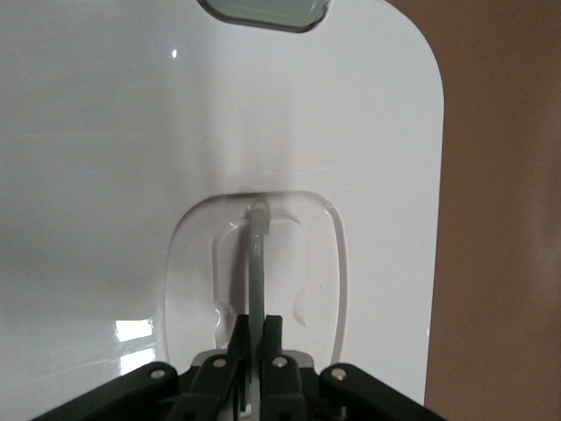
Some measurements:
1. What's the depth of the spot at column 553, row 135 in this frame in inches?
16.7 inches
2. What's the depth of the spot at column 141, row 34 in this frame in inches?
6.5 inches
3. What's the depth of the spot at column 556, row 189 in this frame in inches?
17.2 inches
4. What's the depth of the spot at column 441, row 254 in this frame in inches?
16.1 inches
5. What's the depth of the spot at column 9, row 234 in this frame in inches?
6.4 inches
